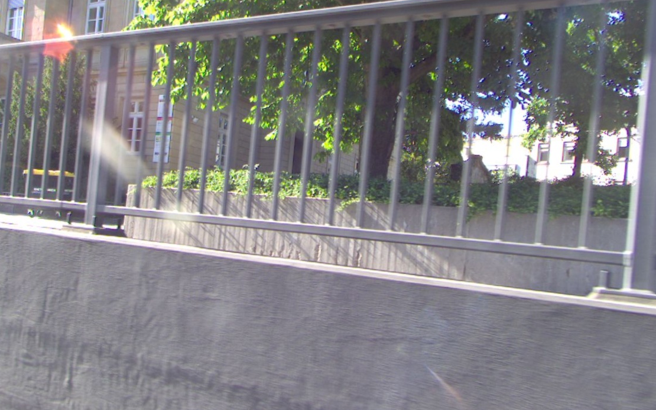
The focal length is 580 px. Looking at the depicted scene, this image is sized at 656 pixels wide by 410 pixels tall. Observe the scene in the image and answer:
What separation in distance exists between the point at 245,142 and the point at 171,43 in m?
21.3

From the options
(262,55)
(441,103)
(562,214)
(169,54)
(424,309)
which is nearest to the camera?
(441,103)

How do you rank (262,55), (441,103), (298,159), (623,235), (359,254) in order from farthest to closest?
(298,159) → (359,254) → (623,235) → (262,55) → (441,103)

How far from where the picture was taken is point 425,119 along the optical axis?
46.2ft

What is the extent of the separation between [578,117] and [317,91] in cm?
758

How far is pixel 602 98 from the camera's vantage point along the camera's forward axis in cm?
207

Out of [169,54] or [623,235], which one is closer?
[169,54]

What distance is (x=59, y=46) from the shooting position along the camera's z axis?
3010mm

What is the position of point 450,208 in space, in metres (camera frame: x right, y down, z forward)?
(1.52, 0.05, 7.73)

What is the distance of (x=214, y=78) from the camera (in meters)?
2.66

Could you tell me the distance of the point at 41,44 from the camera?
309 centimetres

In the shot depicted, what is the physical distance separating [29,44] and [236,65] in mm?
1375

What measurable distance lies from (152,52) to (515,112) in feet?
5.46

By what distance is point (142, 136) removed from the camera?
279cm

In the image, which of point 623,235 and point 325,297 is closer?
point 325,297

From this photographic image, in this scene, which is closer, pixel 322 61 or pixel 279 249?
pixel 322 61

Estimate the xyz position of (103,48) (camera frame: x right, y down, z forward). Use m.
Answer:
(-1.16, -0.78, 2.90)

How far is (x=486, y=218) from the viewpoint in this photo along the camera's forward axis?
24.7 feet

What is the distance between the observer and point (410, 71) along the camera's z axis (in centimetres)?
230

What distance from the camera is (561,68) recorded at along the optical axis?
2.10 m

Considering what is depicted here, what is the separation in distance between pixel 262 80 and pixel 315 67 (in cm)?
25

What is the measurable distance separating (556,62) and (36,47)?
8.48ft

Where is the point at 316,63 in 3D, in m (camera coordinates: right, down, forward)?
(-0.06, -0.56, 2.45)
